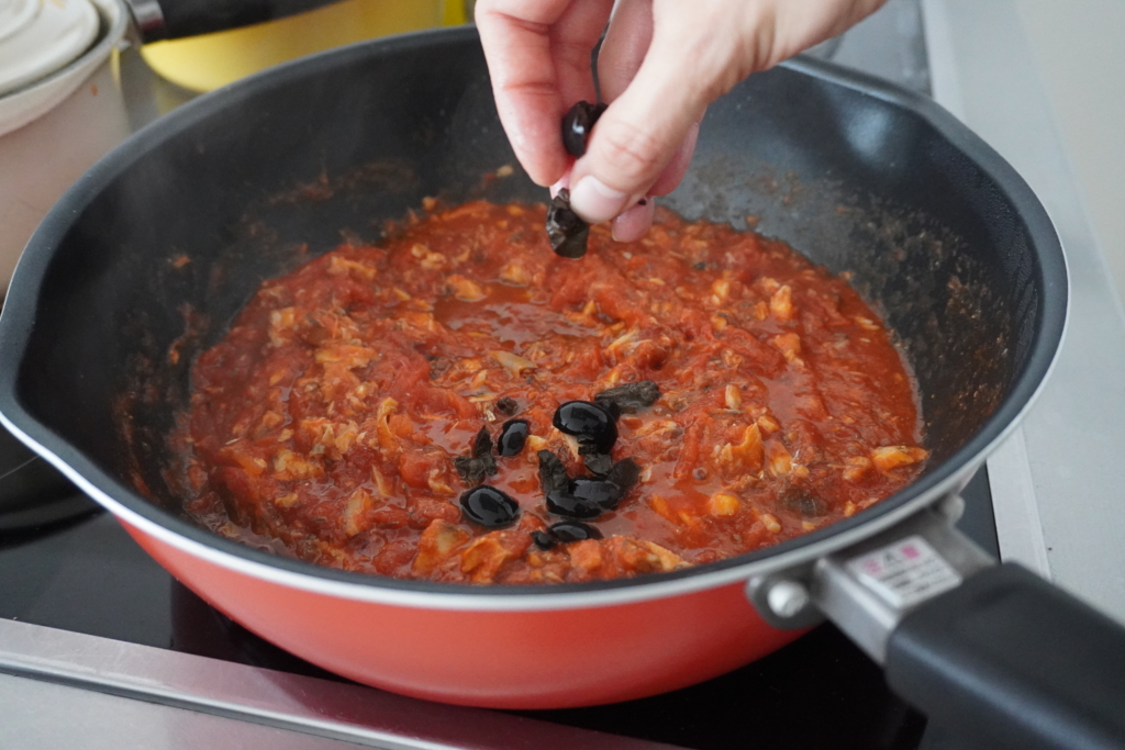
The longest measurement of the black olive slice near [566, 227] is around 0.7 inches.
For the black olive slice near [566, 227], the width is 0.5 inches.
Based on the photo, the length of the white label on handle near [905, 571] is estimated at 0.9 inches.
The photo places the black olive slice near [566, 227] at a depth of 14.3 inches.
